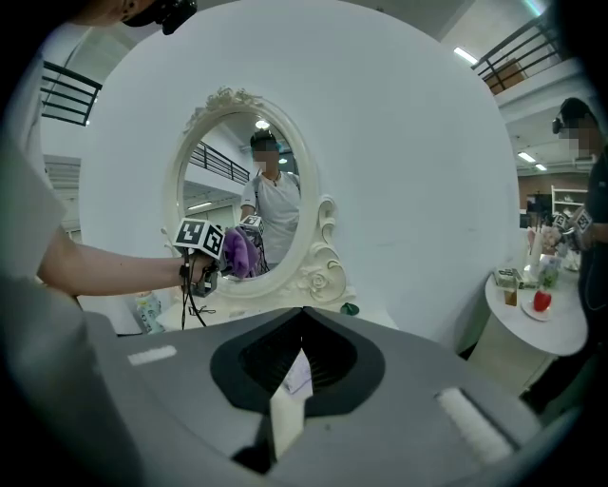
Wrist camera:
Operator: depth of the spot at pixel (321, 203)
Robot: 37.4 cm
Operator: Between the spot at pixel (416, 269) and the spot at pixel (363, 124), which is nearer the lens?
Robot: the spot at pixel (363, 124)
Operator: How far off is the spot at pixel (216, 262) from whoever took this picture?
Robot: 29.7 cm
Operator: Estimate, in the real 3D scene, the distance from the spot at pixel (389, 163) to the spot at pixel (216, 262).
Robot: 54.8 cm
Operator: For this image, determine the depth of the spot at pixel (285, 146).
Robot: 38.4 cm
Operator: The spot at pixel (404, 163) is how far from the camera?
Robot: 37.4 cm
Operator: The spot at pixel (389, 163) is how far from the camera?
Robot: 37.5 cm
